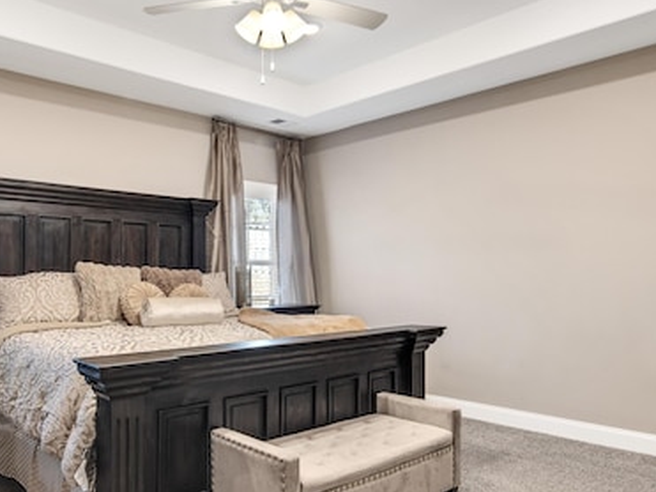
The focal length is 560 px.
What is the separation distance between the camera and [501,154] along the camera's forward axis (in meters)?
4.97

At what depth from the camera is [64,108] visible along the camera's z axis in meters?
4.36

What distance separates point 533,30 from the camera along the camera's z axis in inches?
165

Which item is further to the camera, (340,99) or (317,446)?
(340,99)

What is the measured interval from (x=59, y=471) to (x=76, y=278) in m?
1.87

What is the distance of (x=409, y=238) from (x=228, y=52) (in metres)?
2.34

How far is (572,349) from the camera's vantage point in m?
4.50

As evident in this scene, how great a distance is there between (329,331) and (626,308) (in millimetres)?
2337

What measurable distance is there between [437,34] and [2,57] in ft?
10.5

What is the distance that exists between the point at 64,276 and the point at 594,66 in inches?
163

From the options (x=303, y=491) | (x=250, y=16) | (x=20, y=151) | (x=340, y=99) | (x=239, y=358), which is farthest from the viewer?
(x=340, y=99)

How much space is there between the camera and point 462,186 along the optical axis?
5191mm

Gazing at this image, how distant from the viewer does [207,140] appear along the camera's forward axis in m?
5.46

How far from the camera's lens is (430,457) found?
2578 millimetres

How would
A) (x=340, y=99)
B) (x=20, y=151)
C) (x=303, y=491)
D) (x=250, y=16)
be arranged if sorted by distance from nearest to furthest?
1. (x=303, y=491)
2. (x=250, y=16)
3. (x=20, y=151)
4. (x=340, y=99)

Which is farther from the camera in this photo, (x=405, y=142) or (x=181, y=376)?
(x=405, y=142)

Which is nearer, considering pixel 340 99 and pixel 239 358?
pixel 239 358

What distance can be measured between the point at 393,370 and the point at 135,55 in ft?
9.83

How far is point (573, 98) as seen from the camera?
4.62 meters

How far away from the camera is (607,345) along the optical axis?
435 centimetres

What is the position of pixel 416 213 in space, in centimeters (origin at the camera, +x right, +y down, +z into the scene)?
(80, -29, 548)

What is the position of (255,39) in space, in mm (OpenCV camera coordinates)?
(-398, -1077, 3027)

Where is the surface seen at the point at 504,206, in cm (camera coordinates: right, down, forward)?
(143, -31, 492)
